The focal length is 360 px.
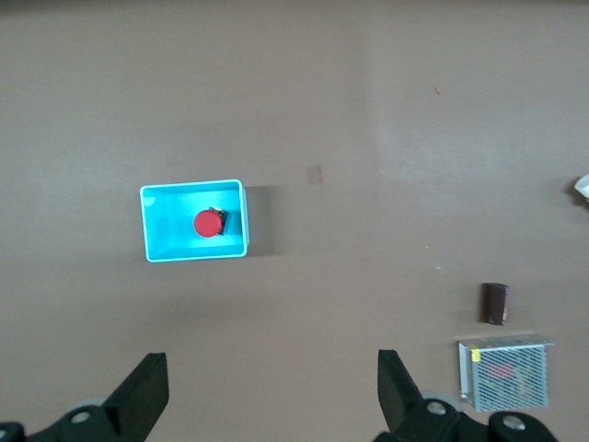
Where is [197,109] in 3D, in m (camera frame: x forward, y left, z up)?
(0.558, 0.157, 0.182)

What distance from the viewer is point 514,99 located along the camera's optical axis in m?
0.546

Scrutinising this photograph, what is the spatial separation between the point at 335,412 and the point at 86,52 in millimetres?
701

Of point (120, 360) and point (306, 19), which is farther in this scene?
point (120, 360)

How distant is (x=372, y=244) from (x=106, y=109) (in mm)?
473

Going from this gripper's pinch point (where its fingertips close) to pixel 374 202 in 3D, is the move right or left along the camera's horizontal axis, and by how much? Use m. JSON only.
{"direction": "right", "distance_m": 0.131}

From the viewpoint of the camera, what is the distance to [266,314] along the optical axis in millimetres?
576

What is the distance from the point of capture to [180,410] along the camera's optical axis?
0.589m

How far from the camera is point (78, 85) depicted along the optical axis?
55.9 centimetres

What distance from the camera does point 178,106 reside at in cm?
55.8

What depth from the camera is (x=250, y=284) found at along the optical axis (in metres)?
0.574

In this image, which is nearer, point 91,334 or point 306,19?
point 306,19

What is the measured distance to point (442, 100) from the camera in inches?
21.61

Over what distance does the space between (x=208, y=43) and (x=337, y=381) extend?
1.887 feet

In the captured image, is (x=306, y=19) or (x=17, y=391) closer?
(x=306, y=19)

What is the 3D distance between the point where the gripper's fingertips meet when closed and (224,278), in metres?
0.424

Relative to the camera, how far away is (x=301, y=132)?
557 mm

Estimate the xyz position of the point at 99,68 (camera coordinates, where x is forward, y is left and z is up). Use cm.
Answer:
(55.7, 31.1, 24.6)

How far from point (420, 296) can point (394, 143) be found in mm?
247

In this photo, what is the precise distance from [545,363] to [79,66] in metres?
0.857

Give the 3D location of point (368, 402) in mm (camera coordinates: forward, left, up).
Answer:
(582, -117, -292)

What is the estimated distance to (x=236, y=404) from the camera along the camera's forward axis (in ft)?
1.924

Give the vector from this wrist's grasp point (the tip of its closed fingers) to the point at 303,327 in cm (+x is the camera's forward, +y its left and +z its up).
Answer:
(41.2, -2.0, -10.3)

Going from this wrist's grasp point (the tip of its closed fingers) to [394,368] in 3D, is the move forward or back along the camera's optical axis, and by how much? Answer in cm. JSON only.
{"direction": "back", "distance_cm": 3.4}

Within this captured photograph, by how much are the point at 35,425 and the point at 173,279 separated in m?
0.345
